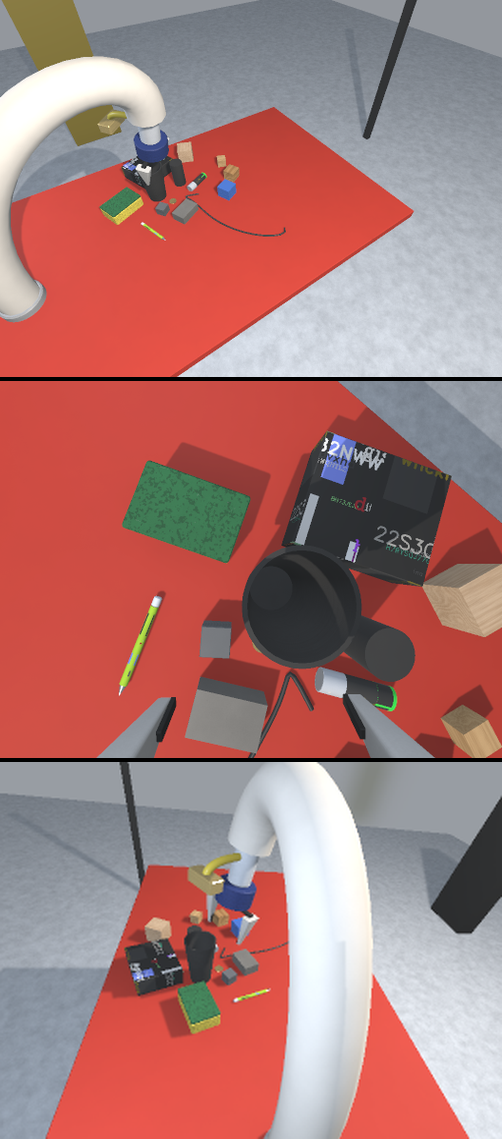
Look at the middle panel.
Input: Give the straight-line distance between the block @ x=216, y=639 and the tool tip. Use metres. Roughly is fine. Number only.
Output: 0.11
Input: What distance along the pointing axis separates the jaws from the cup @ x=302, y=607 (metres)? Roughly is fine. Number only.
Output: 0.10
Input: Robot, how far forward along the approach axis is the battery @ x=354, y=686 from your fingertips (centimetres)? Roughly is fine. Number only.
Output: 11
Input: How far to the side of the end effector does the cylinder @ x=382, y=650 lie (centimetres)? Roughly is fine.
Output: 9 right
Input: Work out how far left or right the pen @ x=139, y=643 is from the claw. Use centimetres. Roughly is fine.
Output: 10 left
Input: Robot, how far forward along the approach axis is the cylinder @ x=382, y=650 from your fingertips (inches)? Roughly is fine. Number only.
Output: 2
